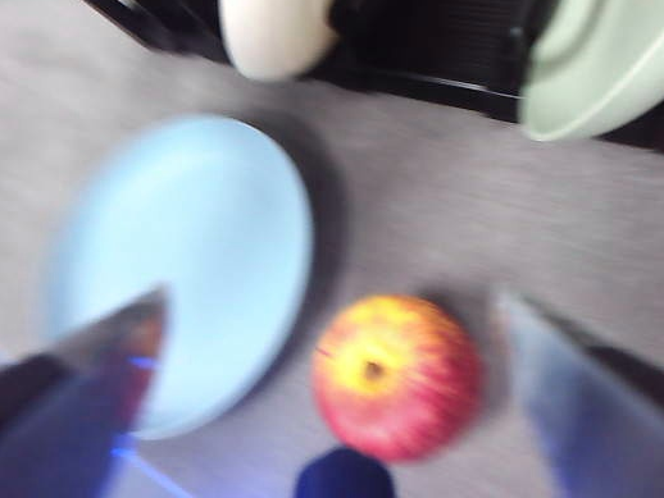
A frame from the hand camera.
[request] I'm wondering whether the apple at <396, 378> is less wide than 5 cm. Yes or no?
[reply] No.
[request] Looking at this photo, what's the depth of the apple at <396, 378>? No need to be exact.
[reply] Looks like 24 cm.
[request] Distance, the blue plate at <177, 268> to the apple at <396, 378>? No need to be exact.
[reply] Estimated: 19 cm.
